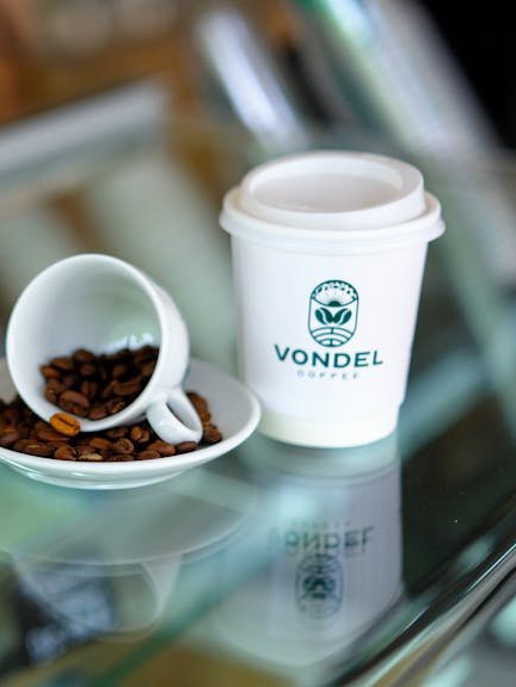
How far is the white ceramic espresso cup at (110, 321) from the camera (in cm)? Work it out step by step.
Endpoints: (4, 348), (190, 348)
Physical span: about 9.5 cm
Span in the image = 190 - 4 = 186 px
Focal length: about 1410 px
Distance from the camera = focal length * physical span / span in the image = 1410 * 9.5 / 186 = 72.0 cm
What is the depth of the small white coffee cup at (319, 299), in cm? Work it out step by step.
Endpoints: (332, 151), (332, 447)
Physical span: about 14.9 cm
Span in the image = 447 - 151 = 296 px
Distance from the camera = focal length * physical span / span in the image = 1410 * 14.9 / 296 = 71.0 cm
